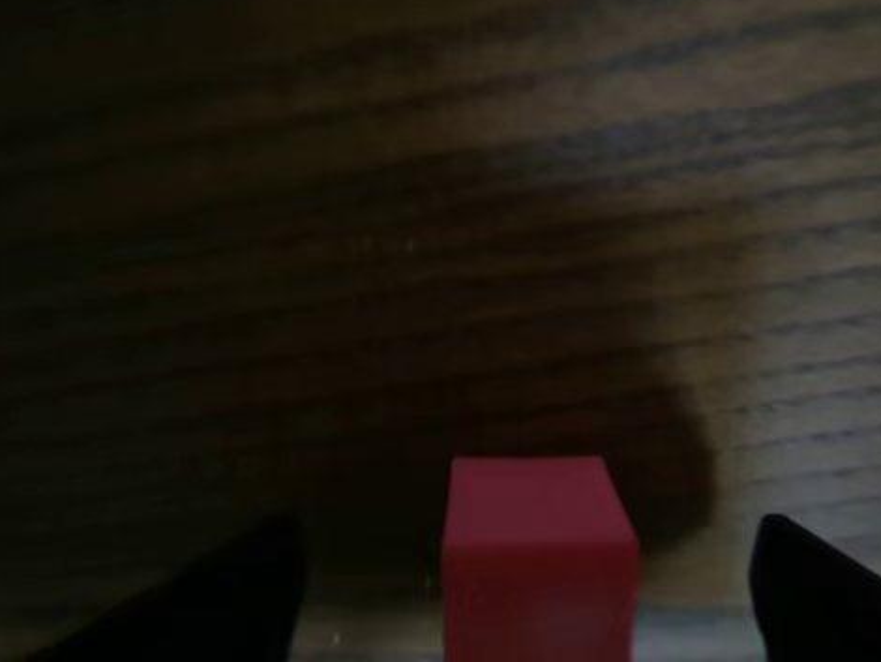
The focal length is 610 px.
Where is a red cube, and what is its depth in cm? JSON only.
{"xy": [538, 550], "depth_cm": 7.5}
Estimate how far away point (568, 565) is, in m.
0.075
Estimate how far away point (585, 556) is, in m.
0.075
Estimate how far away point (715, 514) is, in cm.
11.1
